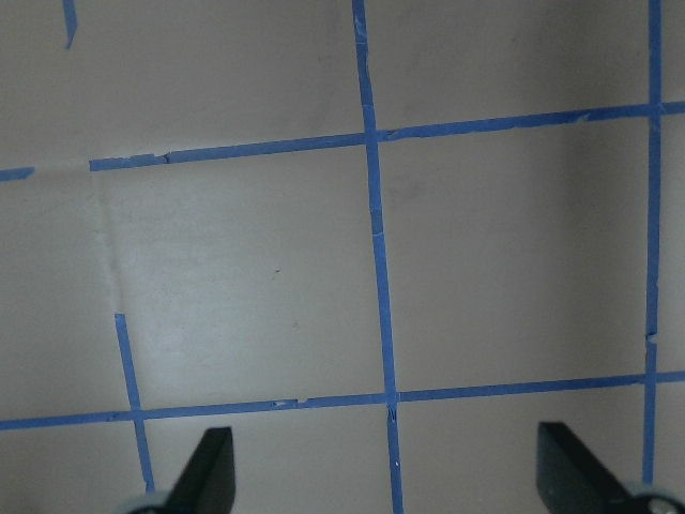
point (89, 169) depth (from camera) ... 44.1 centimetres
point (64, 478) depth (from camera) ... 50.0 centimetres
point (111, 120) depth (from camera) ... 43.3 centimetres
point (317, 488) depth (from camera) ... 49.1 centimetres
